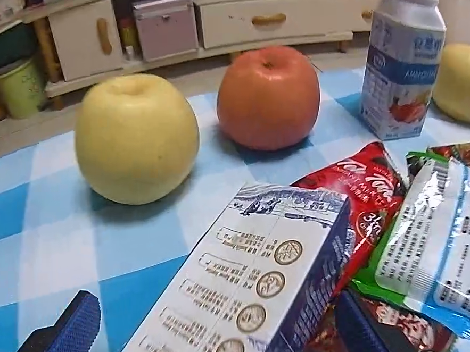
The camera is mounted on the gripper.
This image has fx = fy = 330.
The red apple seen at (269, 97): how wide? Approximately 7.2 cm.
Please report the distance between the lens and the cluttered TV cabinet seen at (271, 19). Approximately 114.3 cm.
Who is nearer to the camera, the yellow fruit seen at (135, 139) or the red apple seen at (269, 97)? The yellow fruit.
